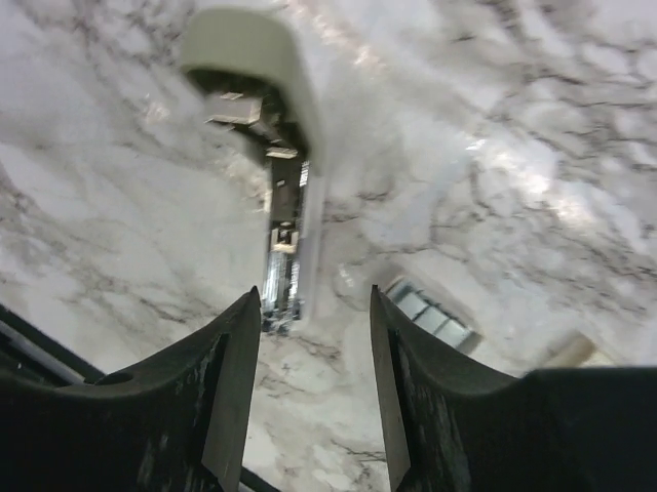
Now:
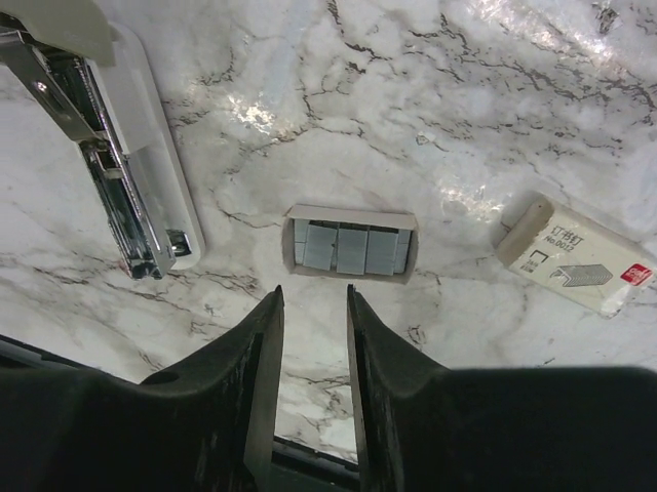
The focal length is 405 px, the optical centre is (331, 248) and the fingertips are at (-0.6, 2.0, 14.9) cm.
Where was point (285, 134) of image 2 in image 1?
[409, 248]
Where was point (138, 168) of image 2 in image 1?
[302, 248]
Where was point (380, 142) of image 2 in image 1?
[477, 270]
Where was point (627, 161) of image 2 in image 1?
[647, 324]
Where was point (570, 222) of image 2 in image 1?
[605, 360]
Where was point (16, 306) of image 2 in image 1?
[104, 329]
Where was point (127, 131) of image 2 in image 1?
[309, 222]
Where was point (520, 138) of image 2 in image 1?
[576, 291]
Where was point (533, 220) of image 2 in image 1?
[575, 352]
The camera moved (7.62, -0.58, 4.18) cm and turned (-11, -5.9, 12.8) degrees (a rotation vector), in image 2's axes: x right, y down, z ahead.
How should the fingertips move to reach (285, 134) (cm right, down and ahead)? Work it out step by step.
In image 1: (409, 248)
Lens distortion: small
With the camera's turn undone = (409, 248) rotated by (11, 5.9, -12.8) degrees = (444, 146)
Parallax in x = 444 - 285 = 159 px
Pixels from centre = 444 - 331 = 113 px
Depth = (focal length * move right - pixels from centre * move ahead) / parallax = (405 * 7.62 - 113 * 4.18) / 159 = (3086.1 - 472.34) / 159 = 2613.76 / 159 = 16.4 cm
Right of the camera = (x - centre x) * depth / focal length = (285 - 331) * 16.4 / 405 = -1.9 cm
Down from the camera = (y - centre y) * depth / focal length = (134 - 248) * 16.4 / 405 = -4.6 cm
Offset = (right, down, depth) - fingertips = (-1.9, -4.6, 16.4) - (-0.6, 2.0, 14.9) = (-1.3, -6.6, 1.5) cm
Between the fingers? no
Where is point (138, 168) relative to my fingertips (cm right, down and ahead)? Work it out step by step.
In image 1: (302, 248)
Lens distortion: small
With the camera's turn undone = (302, 248) rotated by (11, 5.9, -12.8) degrees = (335, 172)
Parallax in x = 335 - 138 = 197 px
Pixels from centre = 335 - 331 = 4 px
Depth = (focal length * move right - pixels from centre * move ahead) / parallax = (405 * 7.62 - 4 * 4.18) / 197 = (3086.1 - 16.72) / 197 = 3069.38 / 197 = 15.6 cm
Right of the camera = (x - centre x) * depth / focal length = (138 - 331) * 15.6 / 405 = -7.4 cm
Down from the camera = (y - centre y) * depth / focal length = (168 - 248) * 15.6 / 405 = -3.1 cm
Offset = (right, down, depth) - fingertips = (-7.4, -3.1, 15.6) - (-0.6, 2.0, 14.9) = (-6.8, -5.1, 0.7) cm
Between the fingers? no
